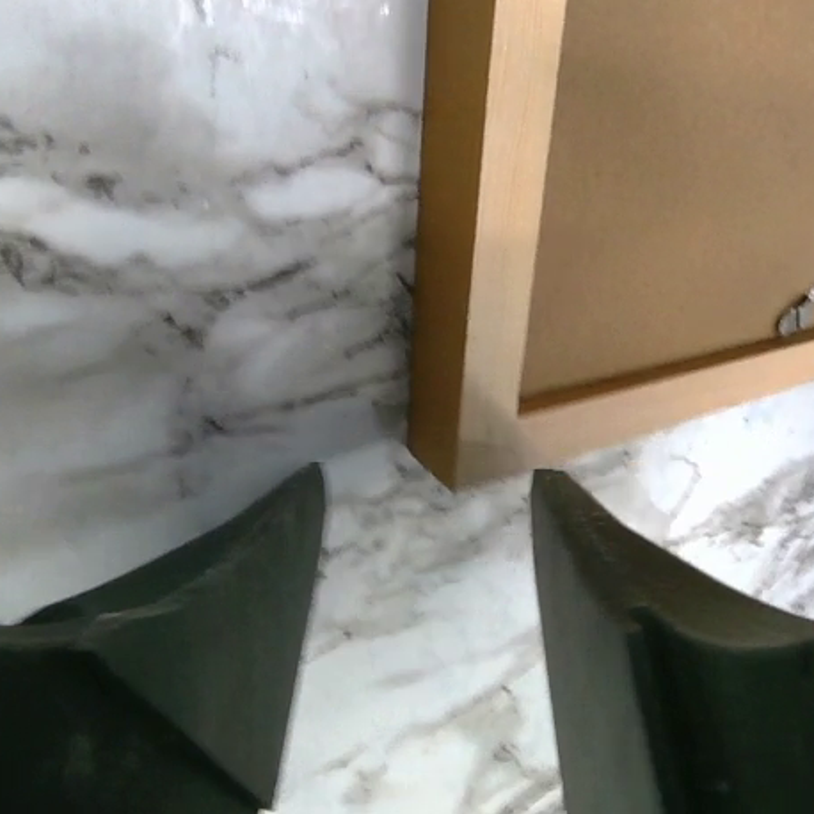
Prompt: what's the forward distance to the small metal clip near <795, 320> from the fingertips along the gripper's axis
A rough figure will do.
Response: 3 in

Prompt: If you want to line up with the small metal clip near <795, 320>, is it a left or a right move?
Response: Right

